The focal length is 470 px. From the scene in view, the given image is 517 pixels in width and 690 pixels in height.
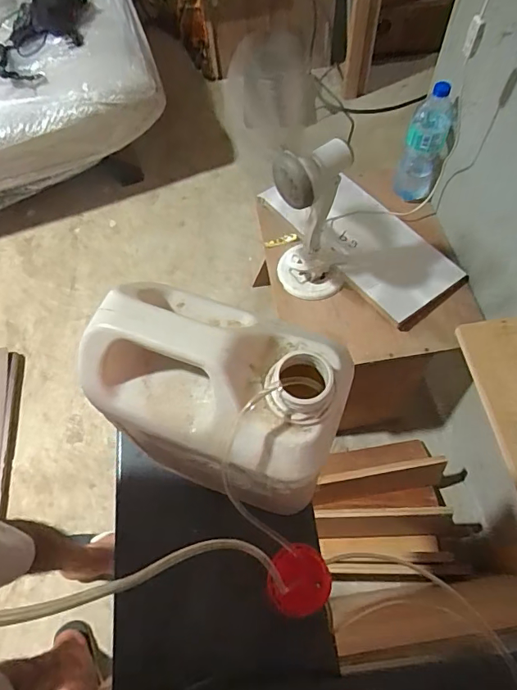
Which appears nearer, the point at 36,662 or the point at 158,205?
the point at 36,662

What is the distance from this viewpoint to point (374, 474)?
1.045m

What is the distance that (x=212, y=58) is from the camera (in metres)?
1.925

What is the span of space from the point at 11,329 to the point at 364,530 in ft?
3.859

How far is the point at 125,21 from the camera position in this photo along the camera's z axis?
1.459 meters

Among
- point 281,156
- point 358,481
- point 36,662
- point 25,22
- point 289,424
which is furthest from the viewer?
point 25,22

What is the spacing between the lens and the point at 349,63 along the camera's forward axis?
1732mm

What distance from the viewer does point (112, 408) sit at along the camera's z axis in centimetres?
31.2

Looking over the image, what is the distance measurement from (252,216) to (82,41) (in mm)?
750

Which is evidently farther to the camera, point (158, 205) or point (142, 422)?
point (158, 205)

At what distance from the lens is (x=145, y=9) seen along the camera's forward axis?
1.870m

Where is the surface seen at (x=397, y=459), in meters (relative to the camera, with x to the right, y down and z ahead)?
(0.326, 0.267, 1.101)

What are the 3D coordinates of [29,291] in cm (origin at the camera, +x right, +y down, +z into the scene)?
(-75.4, -17.8, 152.6)

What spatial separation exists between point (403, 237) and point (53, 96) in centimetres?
107.6

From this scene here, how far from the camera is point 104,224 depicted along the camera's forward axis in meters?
1.603

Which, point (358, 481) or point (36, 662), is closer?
point (36, 662)

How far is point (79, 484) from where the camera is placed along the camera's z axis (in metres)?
1.214

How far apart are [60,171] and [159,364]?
1465mm

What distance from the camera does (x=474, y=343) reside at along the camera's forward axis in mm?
652

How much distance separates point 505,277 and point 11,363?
4.297 feet

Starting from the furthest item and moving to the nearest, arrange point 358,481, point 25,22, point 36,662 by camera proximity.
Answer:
point 25,22 > point 358,481 > point 36,662

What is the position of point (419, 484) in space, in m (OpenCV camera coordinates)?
(0.377, 0.326, 1.100)

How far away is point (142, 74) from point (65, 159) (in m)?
0.376
